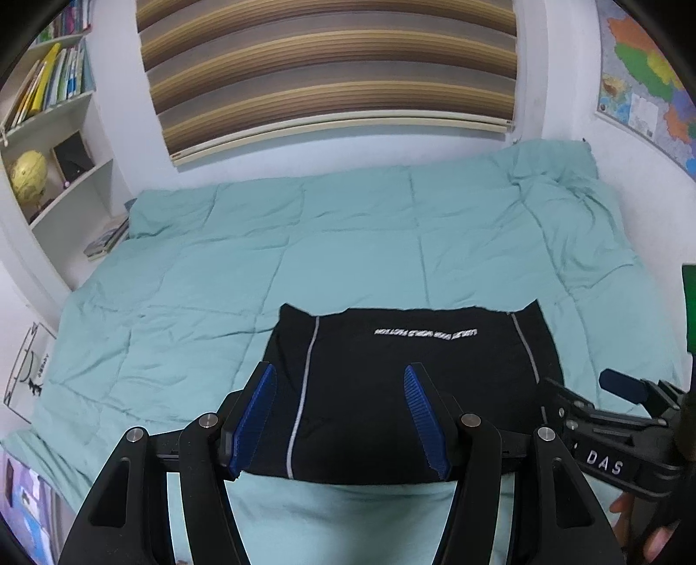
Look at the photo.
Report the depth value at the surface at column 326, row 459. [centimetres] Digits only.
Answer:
32.8
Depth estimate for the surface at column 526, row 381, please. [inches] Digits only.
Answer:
14.4
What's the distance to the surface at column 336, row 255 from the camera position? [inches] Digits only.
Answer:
28.9
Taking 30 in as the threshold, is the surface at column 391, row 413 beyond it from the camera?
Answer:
No.
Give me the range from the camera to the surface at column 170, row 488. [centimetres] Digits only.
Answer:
28.9
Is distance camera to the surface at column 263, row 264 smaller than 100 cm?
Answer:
Yes.
